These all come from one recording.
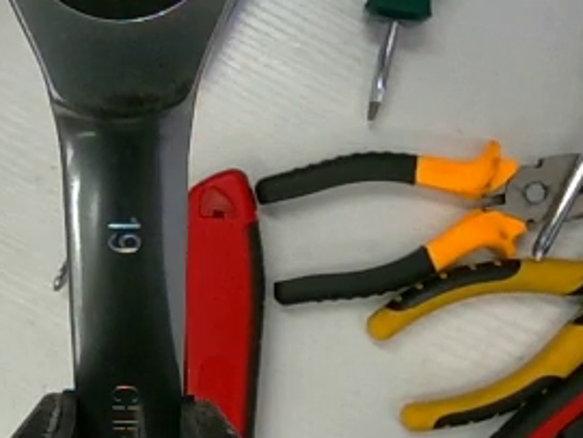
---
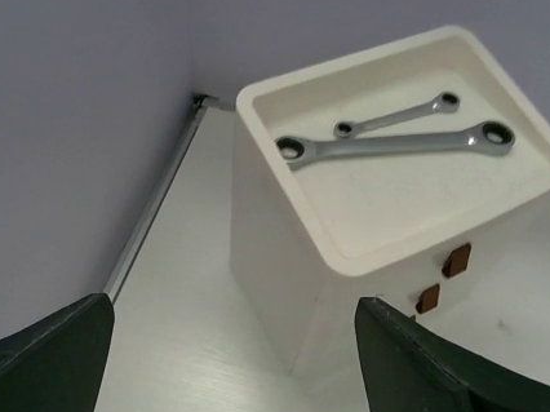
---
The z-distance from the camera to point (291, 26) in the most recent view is 0.71 meters.
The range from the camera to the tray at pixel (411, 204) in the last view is 0.43 meters.
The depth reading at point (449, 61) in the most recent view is 0.53 meters.
